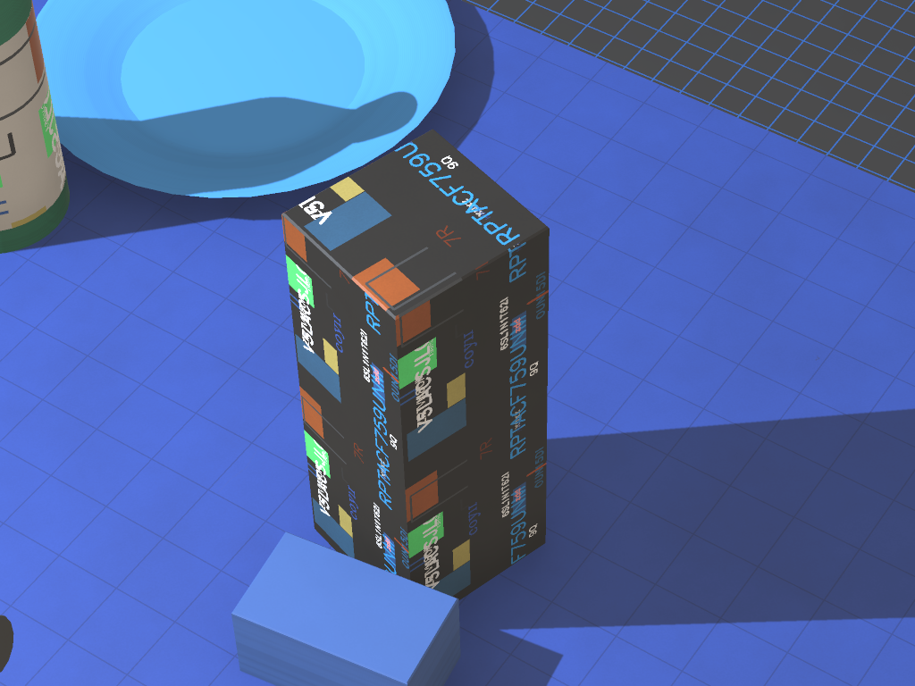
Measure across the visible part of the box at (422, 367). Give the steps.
True span ≈ 10.1 cm
Edges: (298, 380), (547, 354)
Apparent span = √((547 - 298)² + (380 - 354)²) = 250 px
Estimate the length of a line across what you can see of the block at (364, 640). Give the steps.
True span ≈ 8.9 cm
Edges: (244, 594), (449, 674)
Apparent span = √((449 - 244)² + (674 - 594)²) = 220 px
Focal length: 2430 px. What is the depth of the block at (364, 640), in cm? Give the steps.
Distance = focal length · true span / apparent span = 2430 · 8.9 / 220 = 98.3 cm
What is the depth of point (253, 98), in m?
1.214
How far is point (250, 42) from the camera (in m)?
1.242
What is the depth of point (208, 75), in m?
1.226
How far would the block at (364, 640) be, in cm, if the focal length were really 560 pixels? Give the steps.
Distance = focal length · true span / apparent span = 560 · 8.9 / 220 = 22.7 cm
